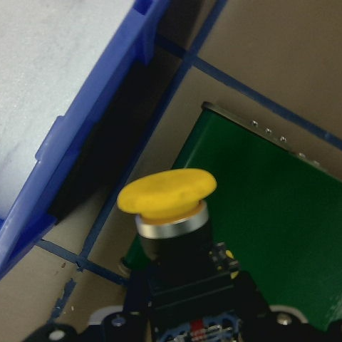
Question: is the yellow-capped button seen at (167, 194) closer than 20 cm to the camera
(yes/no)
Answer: Yes

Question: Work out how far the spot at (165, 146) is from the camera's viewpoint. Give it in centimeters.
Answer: About 31.6 cm

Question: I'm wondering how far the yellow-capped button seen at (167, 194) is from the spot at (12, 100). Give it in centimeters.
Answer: About 21.7 cm

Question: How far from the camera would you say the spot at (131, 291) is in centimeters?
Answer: About 13.5 cm

